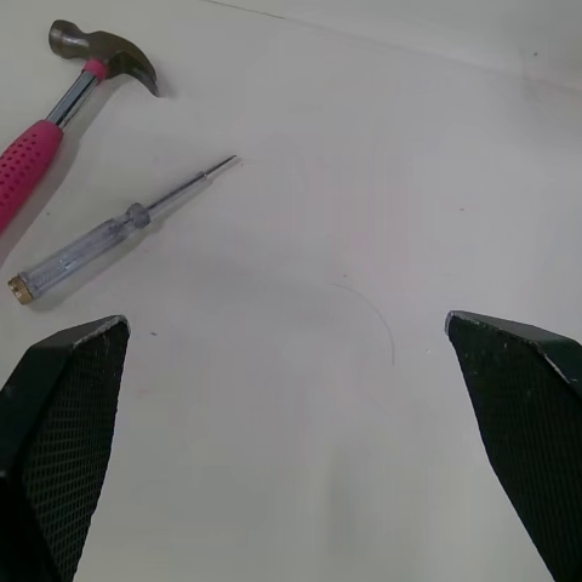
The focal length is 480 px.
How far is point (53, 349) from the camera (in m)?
0.073
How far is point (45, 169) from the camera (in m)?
0.239
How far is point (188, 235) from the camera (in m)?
0.230
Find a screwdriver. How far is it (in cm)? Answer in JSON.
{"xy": [34, 281], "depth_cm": 20.3}
